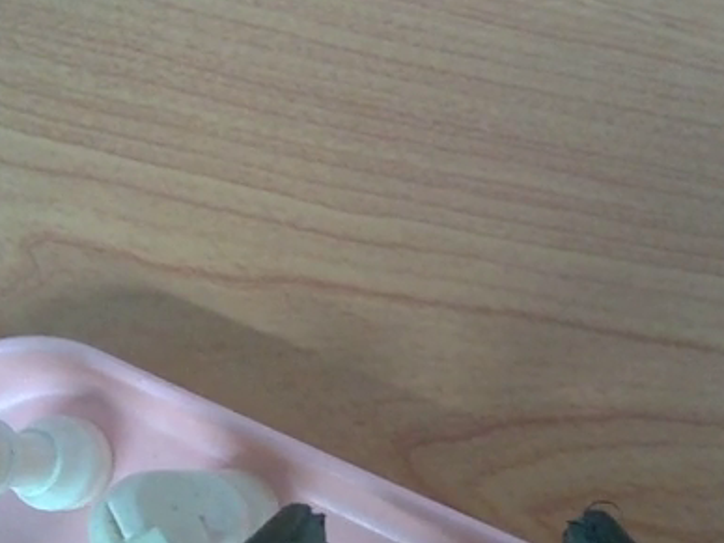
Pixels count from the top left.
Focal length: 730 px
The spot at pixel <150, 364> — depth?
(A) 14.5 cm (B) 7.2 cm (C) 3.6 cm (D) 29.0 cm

(A) 14.5 cm

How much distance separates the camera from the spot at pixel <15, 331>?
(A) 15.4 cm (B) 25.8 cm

(A) 15.4 cm

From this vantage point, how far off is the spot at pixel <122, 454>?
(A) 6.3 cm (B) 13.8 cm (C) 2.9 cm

(B) 13.8 cm

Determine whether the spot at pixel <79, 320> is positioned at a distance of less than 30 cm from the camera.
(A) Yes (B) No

(A) Yes

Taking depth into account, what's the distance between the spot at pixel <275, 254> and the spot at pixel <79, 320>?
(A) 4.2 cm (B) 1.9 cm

(A) 4.2 cm

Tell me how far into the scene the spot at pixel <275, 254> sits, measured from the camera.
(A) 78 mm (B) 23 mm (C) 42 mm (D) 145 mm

(D) 145 mm

